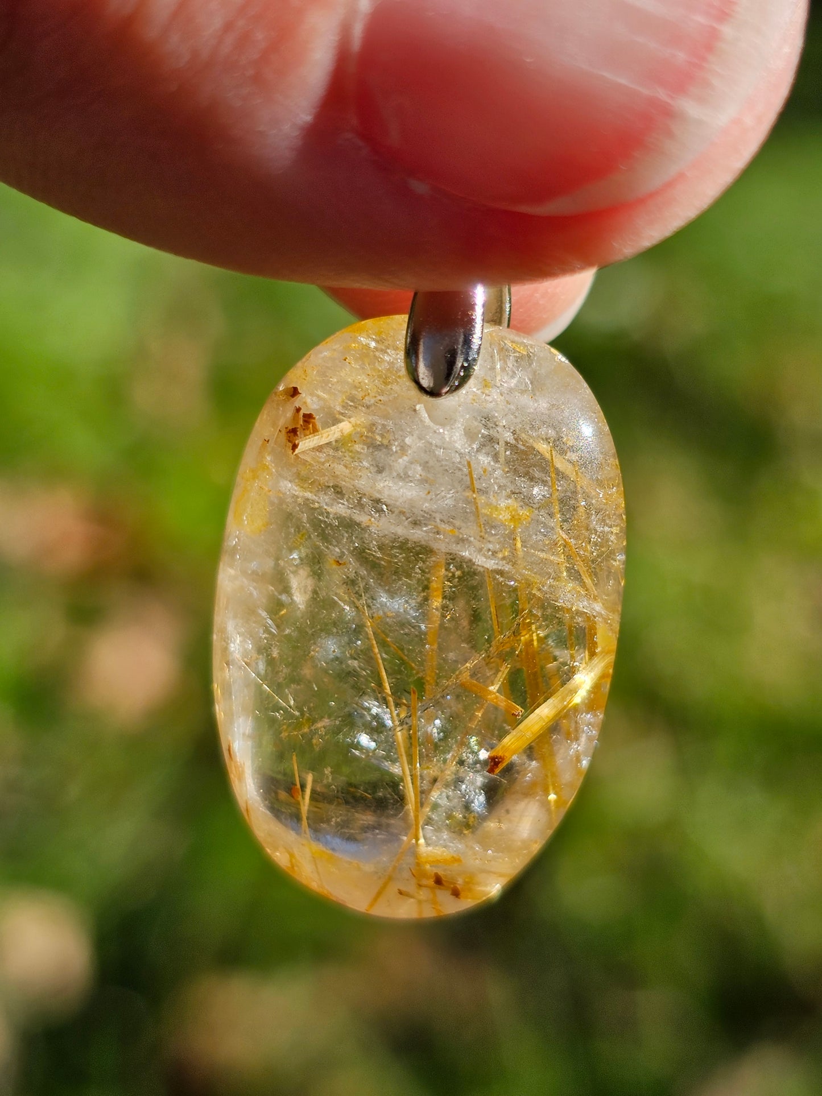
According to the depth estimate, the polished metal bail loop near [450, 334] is 6.2 cm from the camera.
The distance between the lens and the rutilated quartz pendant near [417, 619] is 6.3 cm.
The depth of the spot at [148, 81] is 5.3 cm.
